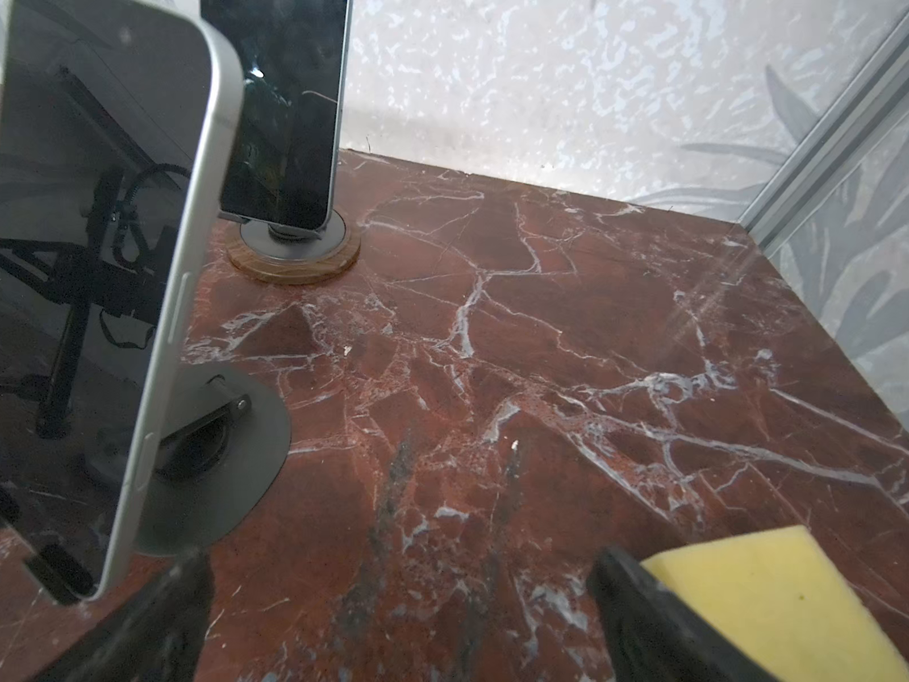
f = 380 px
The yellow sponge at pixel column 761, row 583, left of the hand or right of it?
right

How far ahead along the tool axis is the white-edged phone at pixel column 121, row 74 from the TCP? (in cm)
3.9 centimeters

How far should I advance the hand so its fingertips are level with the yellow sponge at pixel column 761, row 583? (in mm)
29 millimeters

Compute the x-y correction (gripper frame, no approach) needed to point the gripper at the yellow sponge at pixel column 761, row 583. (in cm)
14.0 centimeters right and 5.4 centimeters down

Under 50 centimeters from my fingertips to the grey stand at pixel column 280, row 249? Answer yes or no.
yes

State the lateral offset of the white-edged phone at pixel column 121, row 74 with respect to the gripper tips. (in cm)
5.9 centimeters left

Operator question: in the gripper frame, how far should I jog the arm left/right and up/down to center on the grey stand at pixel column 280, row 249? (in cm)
7.4 centimeters left and 2.5 centimeters up

